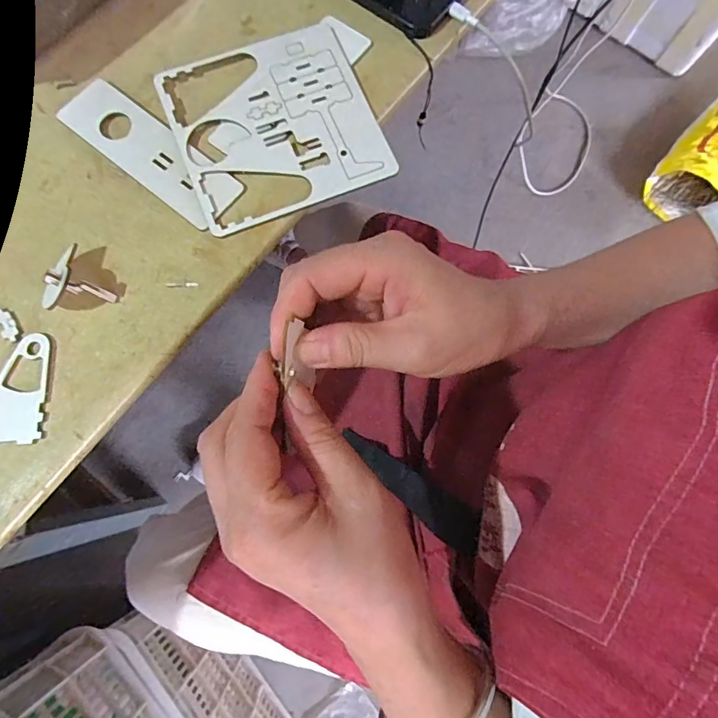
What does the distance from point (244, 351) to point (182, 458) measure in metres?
0.28

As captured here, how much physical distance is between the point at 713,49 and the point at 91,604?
204.0cm

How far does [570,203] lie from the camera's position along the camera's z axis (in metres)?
1.18

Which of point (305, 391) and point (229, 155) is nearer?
point (305, 391)

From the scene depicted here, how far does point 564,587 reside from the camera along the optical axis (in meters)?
0.21

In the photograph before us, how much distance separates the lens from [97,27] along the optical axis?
14.19 inches

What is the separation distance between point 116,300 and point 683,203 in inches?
52.62

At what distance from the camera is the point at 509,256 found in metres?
1.15

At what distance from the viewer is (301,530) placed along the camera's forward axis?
19.0cm

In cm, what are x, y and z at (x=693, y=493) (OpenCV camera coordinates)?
(13.8, 5.6, 19.0)

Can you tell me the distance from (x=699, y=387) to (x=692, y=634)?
0.10m

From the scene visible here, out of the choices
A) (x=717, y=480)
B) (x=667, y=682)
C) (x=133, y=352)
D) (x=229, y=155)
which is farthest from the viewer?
(x=229, y=155)

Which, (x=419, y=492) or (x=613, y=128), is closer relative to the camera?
(x=419, y=492)

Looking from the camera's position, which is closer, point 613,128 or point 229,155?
point 229,155

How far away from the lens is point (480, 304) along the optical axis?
23.3cm

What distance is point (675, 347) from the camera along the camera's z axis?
0.22 metres

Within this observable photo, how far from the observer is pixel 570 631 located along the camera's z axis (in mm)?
195

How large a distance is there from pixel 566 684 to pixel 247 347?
0.98m

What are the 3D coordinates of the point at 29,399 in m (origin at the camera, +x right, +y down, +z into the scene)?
(-0.209, 0.026, 0.291)

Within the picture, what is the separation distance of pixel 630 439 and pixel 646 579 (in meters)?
0.06

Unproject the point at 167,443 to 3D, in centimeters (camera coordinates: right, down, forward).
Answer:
(-42.2, 18.7, 101.4)

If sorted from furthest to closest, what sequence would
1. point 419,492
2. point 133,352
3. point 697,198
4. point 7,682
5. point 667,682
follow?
1. point 697,198
2. point 7,682
3. point 419,492
4. point 133,352
5. point 667,682

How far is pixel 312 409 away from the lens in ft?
0.76
